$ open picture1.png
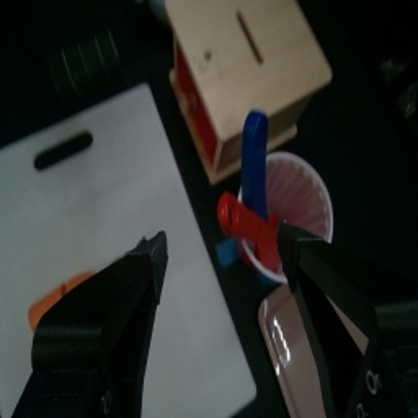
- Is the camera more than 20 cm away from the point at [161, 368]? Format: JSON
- {"answer": true}
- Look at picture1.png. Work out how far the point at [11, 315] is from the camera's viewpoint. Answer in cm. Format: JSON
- {"answer_cm": 33.4}
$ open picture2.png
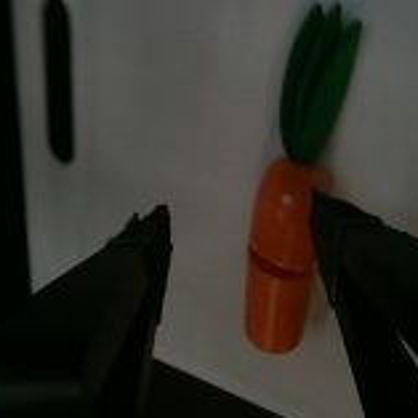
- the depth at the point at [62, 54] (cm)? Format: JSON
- {"answer_cm": 22.7}
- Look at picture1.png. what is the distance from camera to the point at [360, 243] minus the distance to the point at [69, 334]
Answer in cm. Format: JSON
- {"answer_cm": 31.4}
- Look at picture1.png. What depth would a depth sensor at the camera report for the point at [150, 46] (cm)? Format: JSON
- {"answer_cm": 45.0}
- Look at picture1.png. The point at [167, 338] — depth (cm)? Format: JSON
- {"answer_cm": 33.3}
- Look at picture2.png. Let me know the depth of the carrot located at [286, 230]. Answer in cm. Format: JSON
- {"answer_cm": 19.4}
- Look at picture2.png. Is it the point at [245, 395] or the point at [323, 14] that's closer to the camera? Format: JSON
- {"answer": "point at [323, 14]"}
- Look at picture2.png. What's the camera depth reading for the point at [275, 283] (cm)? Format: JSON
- {"answer_cm": 20.3}
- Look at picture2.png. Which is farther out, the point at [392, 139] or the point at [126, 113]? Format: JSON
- {"answer": "point at [126, 113]"}
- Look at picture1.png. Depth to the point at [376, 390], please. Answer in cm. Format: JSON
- {"answer_cm": 7.2}
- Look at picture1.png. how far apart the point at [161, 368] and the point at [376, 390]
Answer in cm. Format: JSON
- {"answer_cm": 29.4}
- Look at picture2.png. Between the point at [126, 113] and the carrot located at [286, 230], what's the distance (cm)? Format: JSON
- {"answer_cm": 9.7}
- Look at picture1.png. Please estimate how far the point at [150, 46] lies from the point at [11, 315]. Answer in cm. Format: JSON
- {"answer_cm": 37.5}
